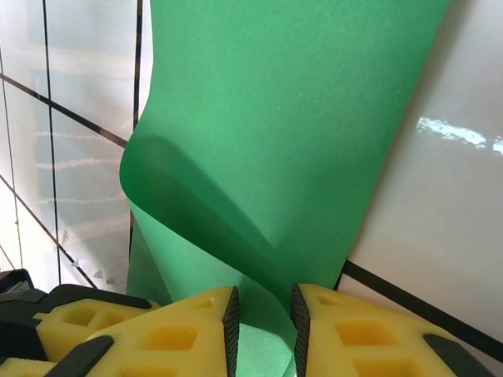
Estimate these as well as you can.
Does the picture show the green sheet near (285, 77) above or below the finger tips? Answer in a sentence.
The green sheet near (285, 77) appears above the finger tips in the picture.
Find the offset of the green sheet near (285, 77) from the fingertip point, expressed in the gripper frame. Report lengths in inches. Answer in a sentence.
To touch the green sheet, the robot must shift its gripper 0.2 in right, 2.3 in up and 0.6 in forward.
